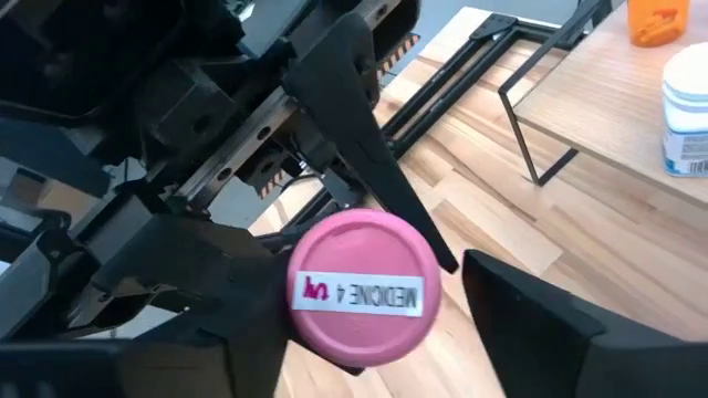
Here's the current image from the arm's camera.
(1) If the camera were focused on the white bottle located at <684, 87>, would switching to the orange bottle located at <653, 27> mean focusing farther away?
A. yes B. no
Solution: A. yes
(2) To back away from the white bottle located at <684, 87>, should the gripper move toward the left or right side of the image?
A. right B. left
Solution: B. left
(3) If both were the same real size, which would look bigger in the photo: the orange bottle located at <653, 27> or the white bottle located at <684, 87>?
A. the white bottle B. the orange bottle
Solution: A. the white bottle
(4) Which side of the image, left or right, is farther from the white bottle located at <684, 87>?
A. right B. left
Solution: B. left
